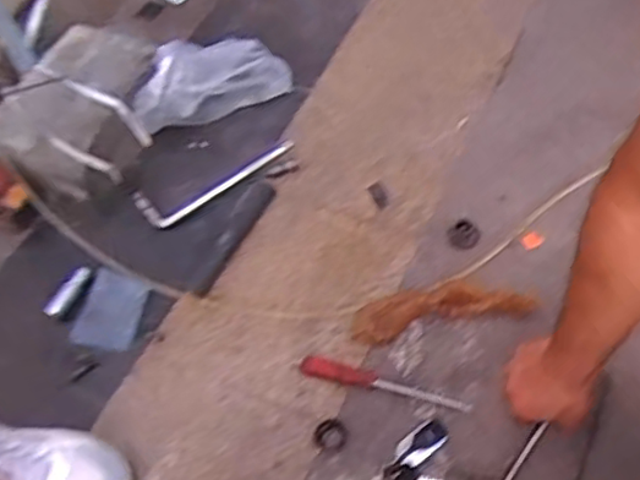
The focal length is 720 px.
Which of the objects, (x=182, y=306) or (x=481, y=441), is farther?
(x=182, y=306)

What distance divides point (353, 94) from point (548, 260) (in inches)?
18.26

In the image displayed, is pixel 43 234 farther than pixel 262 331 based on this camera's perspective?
Yes

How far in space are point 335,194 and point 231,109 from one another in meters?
0.246

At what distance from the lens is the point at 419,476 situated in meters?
0.835

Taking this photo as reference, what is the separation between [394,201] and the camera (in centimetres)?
108.7

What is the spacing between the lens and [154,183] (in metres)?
1.172

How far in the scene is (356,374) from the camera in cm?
93.5

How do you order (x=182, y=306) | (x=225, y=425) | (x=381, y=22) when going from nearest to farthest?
(x=225, y=425) < (x=182, y=306) < (x=381, y=22)

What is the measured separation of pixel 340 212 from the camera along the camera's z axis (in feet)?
3.562

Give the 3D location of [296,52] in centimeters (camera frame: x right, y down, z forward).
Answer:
(-4.1, -34.9, 136.7)

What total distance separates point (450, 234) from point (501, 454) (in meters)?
0.314

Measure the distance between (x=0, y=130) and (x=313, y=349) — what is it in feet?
1.877

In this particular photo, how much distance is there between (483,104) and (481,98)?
0.021 meters

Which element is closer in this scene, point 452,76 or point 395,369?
point 395,369

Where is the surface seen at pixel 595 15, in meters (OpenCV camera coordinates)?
(0.471, -0.386, 1.197)

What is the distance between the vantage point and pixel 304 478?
878 millimetres

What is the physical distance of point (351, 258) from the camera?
3.412ft

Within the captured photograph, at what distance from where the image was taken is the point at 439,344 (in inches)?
37.04

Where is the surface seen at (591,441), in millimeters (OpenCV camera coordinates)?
(330, 246, 847)

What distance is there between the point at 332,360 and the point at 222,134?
460 millimetres

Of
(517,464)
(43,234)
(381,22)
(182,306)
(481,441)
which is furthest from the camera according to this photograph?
(381,22)

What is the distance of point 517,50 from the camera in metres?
1.208
